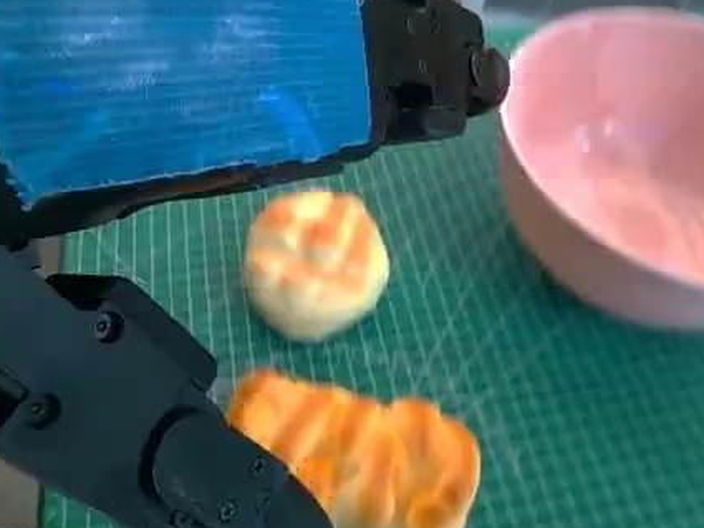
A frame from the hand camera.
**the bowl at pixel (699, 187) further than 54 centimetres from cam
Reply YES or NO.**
NO.

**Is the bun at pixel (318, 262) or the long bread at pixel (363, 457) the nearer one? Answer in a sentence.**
That would be the long bread.

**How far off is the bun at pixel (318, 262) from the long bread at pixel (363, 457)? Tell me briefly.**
About 10.1 centimetres.

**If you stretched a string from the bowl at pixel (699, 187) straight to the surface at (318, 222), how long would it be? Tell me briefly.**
About 24.2 centimetres, straight-line.

